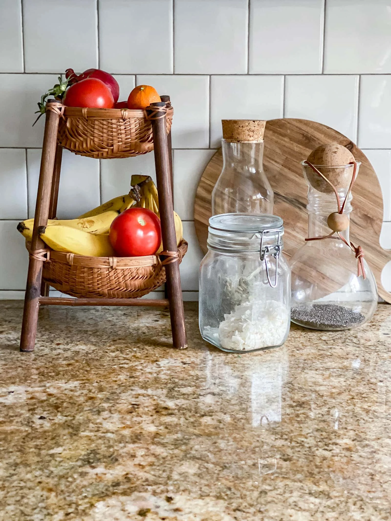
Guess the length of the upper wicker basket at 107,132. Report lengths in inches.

5.2

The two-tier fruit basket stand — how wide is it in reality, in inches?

6.6

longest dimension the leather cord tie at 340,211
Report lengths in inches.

6.4

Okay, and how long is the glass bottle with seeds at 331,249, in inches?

9.5

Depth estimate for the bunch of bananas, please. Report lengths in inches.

43.3

